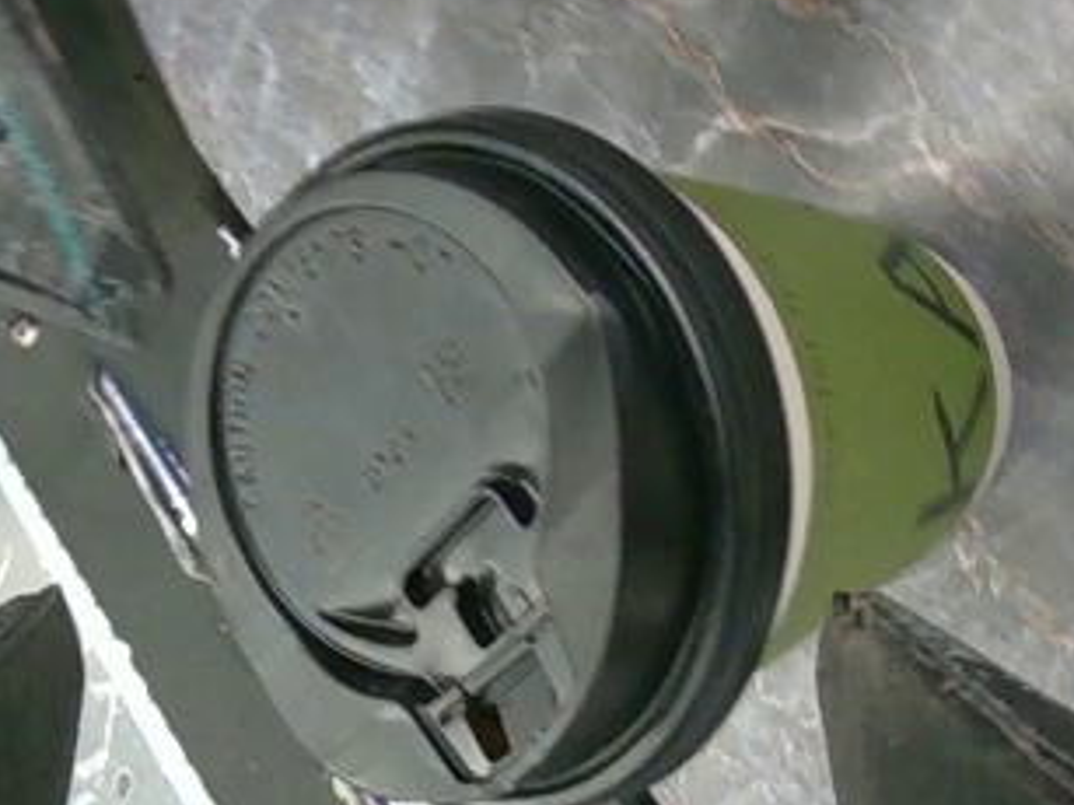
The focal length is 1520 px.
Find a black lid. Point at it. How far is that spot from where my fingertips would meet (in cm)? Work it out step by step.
Where the fingertips would meet: pixel (445, 623), depth: about 15.0 cm
Black lid: pixel (453, 428), depth: about 17.9 cm
Forward = object depth - fingertip depth = 17.9 - 15.0 = 2.9 cm
Right of the fingertips: about 0.1 cm
Down from the fingertips: about -2.0 cm
Distance = sqrt(forward^2 + right^2 + down^2) = sqrt(2.9^2 + 0.1^2 + (-2.0)^2) = 3.5 cm
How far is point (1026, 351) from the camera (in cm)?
25.7
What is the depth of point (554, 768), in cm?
17.6
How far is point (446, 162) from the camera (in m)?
0.18
